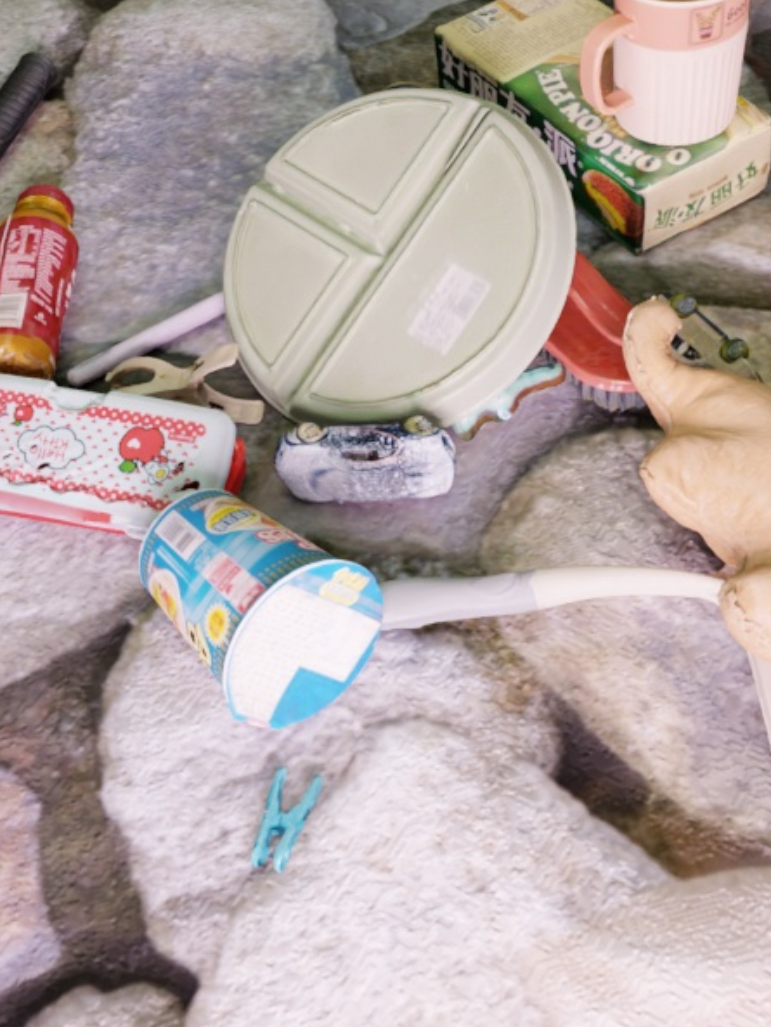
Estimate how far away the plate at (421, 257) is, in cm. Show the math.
Endpoints: (225, 252), (576, 252)
Real size ≈ 21.2 cm
Size in pixels = 576 - 225 = 351 px
Focal length ≈ 1590 px
Depth = focal length × real size / size in pixels = 1590 × 21.2 / 351 = 96.0 cm
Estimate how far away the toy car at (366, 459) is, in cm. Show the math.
Endpoints: (275, 465), (456, 454)
Real size ≈ 10.3 cm
Size in pixels = √((456 - 275)² + (465 - 454)²) = 181 px
Depth = focal length × real size / size in pixels = 1590 × 10.3 / 181 = 90.5 cm
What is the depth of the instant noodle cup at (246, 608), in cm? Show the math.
Endpoints: (141, 546), (362, 669)
Real size ≈ 13.2 cm
Size in pixels = √((362 - 141)² + (669 - 546)²) = 253 px
Depth = focal length × real size / size in pixels = 1590 × 13.2 / 253 = 83.0 cm
